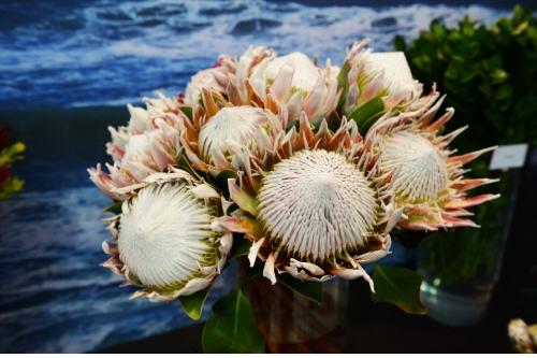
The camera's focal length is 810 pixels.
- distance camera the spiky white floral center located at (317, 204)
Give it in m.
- About 0.836 m from the camera.
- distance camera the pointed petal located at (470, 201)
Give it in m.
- About 0.940 m from the camera.
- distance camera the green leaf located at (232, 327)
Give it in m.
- About 0.916 m from the camera.
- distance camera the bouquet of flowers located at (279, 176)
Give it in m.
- About 0.860 m from the camera.
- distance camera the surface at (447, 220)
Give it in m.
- About 0.914 m from the camera.
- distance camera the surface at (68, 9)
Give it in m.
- About 1.280 m from the camera.
